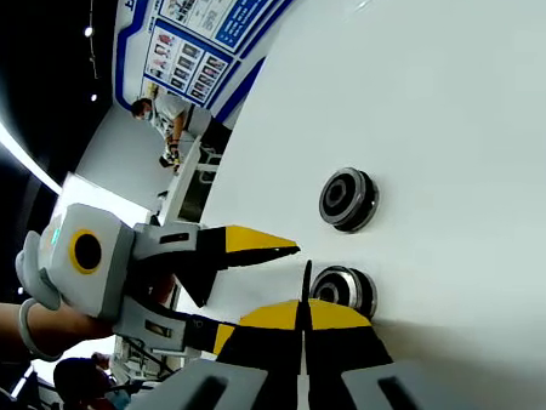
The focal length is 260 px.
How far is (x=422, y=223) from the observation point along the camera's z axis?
4.92 inches

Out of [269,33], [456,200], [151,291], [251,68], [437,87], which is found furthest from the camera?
[251,68]

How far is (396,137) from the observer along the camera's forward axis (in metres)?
0.165

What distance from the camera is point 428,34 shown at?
15.9 centimetres

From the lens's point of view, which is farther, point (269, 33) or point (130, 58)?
point (130, 58)

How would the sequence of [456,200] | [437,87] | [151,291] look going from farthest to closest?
[151,291] > [437,87] > [456,200]

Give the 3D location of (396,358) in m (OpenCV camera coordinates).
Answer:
(0.061, 0.083, 0.106)

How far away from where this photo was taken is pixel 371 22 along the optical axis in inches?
10.15

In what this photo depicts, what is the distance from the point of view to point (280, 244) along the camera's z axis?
166 millimetres

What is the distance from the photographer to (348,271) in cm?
13.9

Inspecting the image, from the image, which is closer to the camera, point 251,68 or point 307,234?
point 307,234

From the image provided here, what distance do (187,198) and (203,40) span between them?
1702 mm

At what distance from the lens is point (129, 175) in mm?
3851

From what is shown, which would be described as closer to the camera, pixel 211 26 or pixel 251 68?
pixel 211 26

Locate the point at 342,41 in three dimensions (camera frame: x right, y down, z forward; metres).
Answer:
(0.097, -0.239, 0.311)

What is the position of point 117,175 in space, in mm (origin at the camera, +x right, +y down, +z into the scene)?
(-2670, -430, 3774)

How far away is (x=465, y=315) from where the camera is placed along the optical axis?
0.278ft

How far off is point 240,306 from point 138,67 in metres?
3.713

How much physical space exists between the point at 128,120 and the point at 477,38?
4.794 metres

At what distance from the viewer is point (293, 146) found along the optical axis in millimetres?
314

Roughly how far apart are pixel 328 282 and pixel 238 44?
9.064ft

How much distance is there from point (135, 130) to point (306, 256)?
180.81 inches

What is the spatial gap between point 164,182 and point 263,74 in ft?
12.510
